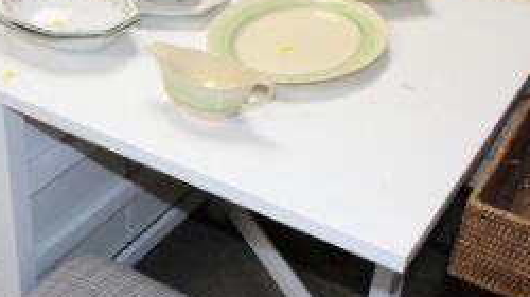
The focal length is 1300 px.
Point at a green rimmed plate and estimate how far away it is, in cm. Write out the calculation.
Position in the image: (299, 35)
Edges: (208, 32), (389, 39)
Size in the image = √((389 - 208)² + (39 - 32)²) = 181 px
True size ≈ 30.4 cm
Distance = focal length · true size / size in the image = 1300 · 30.4 / 181 = 218.3 cm
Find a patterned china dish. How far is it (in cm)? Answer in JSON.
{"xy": [66, 13], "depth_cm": 227.6}
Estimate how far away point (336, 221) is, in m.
1.815
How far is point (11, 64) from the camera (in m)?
2.176
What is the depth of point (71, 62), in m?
2.168
